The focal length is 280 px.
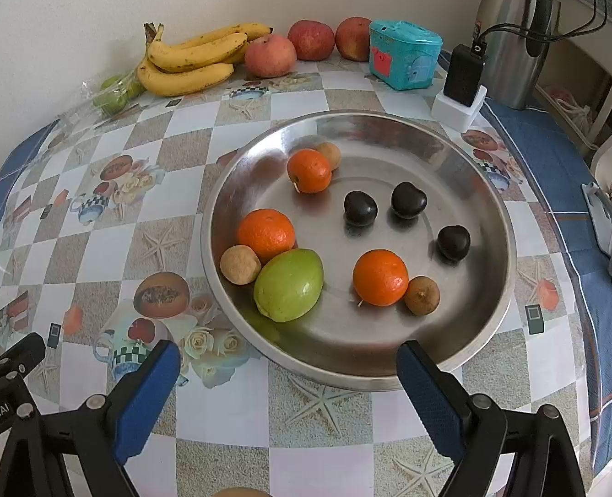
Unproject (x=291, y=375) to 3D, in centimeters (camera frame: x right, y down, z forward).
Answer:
(-0.8, 8.1, 16.5)

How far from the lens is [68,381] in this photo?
157 mm

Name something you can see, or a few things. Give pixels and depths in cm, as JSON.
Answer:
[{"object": "green mango", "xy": [288, 284], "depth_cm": 16.0}]

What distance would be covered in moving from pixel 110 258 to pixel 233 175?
5.54 inches

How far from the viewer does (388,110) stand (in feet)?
0.957

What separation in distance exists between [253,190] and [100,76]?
0.497 m

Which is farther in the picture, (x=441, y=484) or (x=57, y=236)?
(x=57, y=236)

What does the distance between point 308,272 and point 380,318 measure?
60 millimetres

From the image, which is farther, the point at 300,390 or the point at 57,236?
the point at 57,236

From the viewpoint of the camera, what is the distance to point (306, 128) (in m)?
0.238

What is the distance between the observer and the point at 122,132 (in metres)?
0.313

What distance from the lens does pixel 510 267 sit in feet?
0.515

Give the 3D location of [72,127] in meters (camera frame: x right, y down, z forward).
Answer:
(-0.450, -0.251, 0.370)

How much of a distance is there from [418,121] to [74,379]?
17.05 inches

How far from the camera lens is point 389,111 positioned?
0.951 ft

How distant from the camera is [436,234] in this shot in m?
0.210

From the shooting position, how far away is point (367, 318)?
0.593ft

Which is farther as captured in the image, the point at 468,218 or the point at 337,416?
the point at 468,218
